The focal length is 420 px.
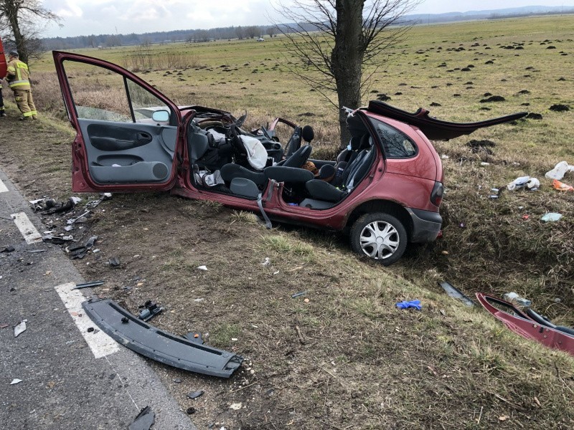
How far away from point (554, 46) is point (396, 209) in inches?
1447

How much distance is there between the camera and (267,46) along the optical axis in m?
75.1

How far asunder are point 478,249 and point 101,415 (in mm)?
4475

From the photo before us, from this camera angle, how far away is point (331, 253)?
4504 millimetres

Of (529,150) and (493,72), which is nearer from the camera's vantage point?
(529,150)

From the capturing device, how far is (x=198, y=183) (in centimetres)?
546

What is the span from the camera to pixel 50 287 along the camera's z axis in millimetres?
3709

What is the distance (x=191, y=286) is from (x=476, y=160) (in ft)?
20.7

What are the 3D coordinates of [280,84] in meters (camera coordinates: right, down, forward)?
(-0.39, -8.28, 26.23)

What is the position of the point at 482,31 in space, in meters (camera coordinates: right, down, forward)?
(29.30, -27.47, 62.19)

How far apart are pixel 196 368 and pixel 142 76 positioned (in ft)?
124

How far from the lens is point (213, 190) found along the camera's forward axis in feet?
17.7

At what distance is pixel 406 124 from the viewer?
475 centimetres

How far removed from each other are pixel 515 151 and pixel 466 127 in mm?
5212

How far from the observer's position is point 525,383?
2.39 metres

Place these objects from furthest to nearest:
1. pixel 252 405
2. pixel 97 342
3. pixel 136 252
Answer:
pixel 136 252 → pixel 97 342 → pixel 252 405

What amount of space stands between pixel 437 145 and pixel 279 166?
5.18 metres

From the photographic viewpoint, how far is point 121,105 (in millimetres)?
5855

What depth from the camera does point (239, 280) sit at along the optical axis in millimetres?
3639

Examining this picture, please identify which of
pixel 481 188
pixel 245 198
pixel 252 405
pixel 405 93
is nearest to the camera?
pixel 252 405

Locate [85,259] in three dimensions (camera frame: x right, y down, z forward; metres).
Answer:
(-2.05, 0.46, 4.22)

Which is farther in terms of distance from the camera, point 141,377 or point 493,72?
point 493,72

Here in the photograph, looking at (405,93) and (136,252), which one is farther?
(405,93)
